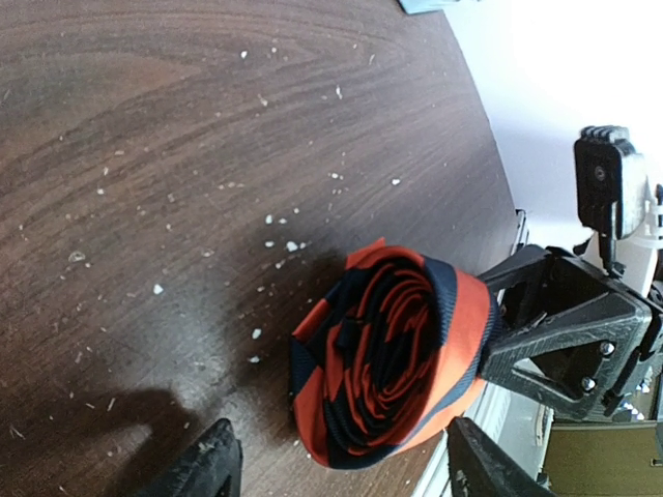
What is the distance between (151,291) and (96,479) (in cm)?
6.3

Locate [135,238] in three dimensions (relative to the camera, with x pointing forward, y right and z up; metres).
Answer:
(0.095, -0.064, 0.006)

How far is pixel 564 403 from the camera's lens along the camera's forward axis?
135mm

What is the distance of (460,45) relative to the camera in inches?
19.05

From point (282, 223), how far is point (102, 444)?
0.353ft

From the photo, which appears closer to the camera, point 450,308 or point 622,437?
point 450,308

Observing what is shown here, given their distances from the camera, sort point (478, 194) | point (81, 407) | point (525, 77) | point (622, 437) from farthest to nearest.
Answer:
point (622, 437) > point (525, 77) > point (478, 194) > point (81, 407)

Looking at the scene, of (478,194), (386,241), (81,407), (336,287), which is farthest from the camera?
(478,194)

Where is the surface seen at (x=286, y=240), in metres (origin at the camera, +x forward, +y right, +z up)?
(0.144, -0.023, 0.007)

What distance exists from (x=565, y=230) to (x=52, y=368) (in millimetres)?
675

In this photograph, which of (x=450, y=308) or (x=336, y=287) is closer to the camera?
(x=450, y=308)

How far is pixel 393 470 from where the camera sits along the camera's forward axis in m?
0.182

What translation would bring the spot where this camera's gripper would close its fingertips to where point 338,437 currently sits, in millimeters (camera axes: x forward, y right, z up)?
(30, -2, -17)

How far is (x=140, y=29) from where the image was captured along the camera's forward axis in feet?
0.318

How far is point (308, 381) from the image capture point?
135 millimetres

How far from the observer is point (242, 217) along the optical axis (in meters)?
0.129

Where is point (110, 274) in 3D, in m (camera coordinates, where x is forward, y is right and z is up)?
(0.088, -0.069, -0.005)

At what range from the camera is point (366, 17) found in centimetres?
23.0

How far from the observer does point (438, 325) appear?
0.352 feet

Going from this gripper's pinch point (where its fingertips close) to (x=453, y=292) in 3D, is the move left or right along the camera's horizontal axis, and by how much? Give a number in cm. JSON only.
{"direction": "right", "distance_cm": 3.8}

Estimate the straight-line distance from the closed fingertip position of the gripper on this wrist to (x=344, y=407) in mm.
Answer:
38

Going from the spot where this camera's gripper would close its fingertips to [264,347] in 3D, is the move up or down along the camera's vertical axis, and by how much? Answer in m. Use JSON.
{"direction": "up", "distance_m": 0.018}

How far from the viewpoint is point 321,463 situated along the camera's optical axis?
0.121 m

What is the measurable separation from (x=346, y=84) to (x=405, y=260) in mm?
128

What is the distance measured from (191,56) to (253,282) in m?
0.095

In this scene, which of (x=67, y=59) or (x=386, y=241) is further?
(x=386, y=241)

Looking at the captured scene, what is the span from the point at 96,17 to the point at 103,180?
6.5 cm
